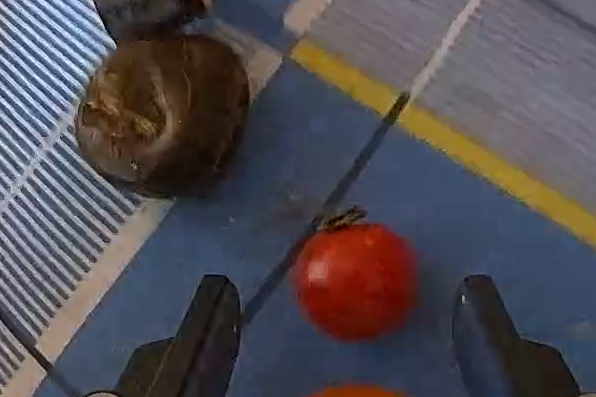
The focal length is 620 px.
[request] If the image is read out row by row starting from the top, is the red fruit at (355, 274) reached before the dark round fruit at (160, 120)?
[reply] No.
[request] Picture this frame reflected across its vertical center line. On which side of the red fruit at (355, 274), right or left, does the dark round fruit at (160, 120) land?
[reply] Right.
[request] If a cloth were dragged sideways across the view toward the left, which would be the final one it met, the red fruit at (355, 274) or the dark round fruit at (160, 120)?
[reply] The dark round fruit.
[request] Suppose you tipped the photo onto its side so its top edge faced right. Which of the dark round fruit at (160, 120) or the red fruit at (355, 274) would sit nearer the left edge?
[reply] The red fruit.
